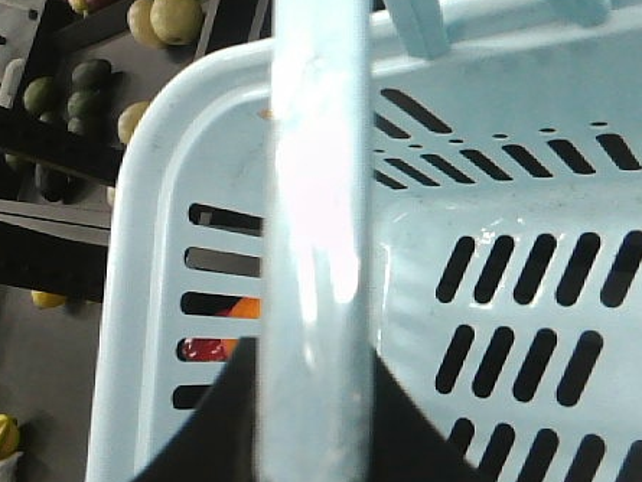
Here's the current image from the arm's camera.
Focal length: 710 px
<question>How far from the camera would you say the white basket seen at (153, 322) is (cm)?</question>
<answer>25.1</answer>
<question>What's the as-the-crow-flies distance from the white basket seen at (153, 322) to pixel (528, 64) (cm)?</question>
<answer>14.9</answer>
<question>Which is further into the scene, pixel (387, 137) or pixel (198, 426)?</question>
<answer>pixel (387, 137)</answer>
<question>Is pixel (423, 305) more remote from the camera than pixel (528, 64)? Reply YES or NO.</question>
<answer>YES</answer>
<question>Compare the depth of pixel (256, 192) and pixel (16, 413). Which is farther?</question>
<answer>pixel (16, 413)</answer>
